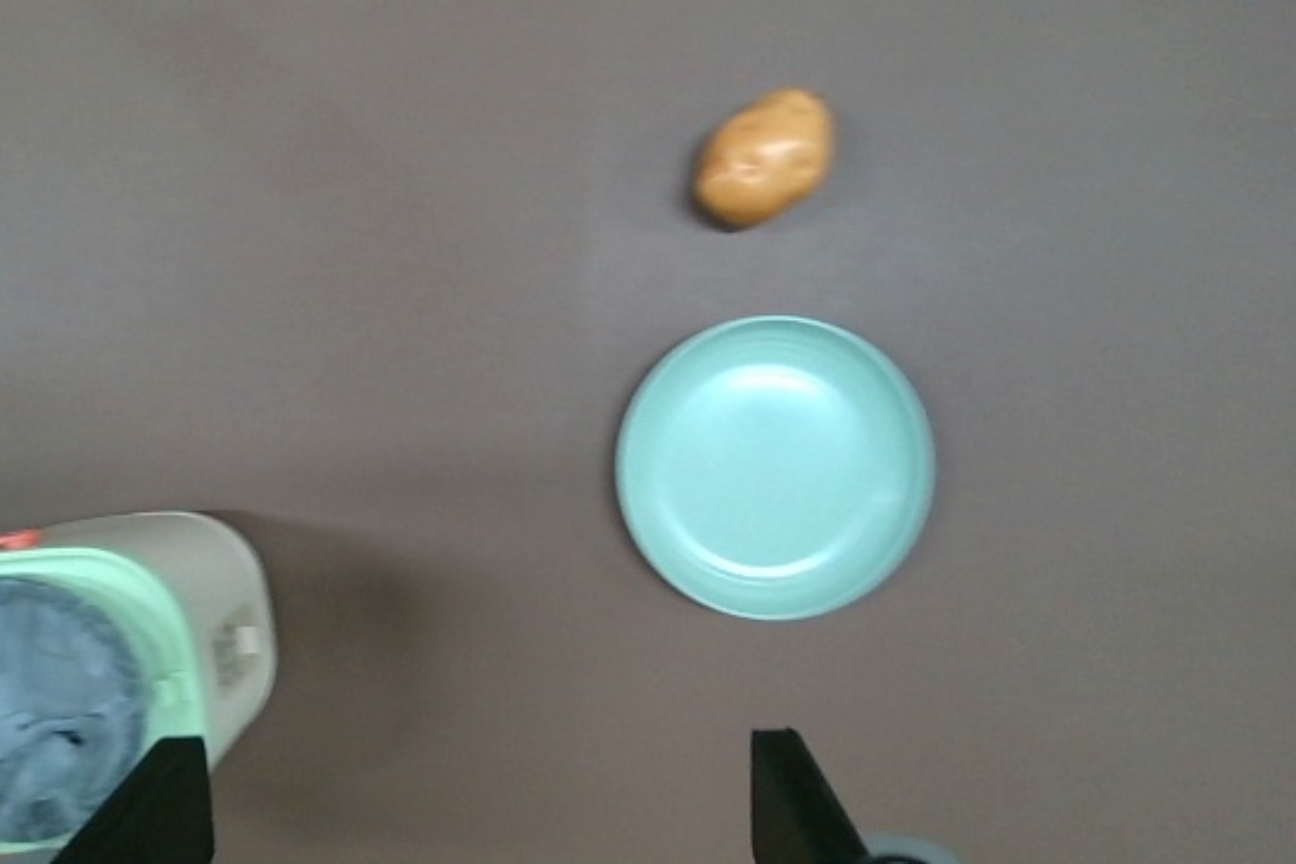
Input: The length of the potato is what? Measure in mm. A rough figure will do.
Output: 91 mm
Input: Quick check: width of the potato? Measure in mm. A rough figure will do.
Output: 64 mm
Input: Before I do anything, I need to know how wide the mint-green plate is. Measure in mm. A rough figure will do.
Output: 204 mm
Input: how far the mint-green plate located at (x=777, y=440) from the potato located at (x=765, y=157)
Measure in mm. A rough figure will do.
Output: 182 mm
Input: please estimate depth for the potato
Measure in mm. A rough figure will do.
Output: 549 mm
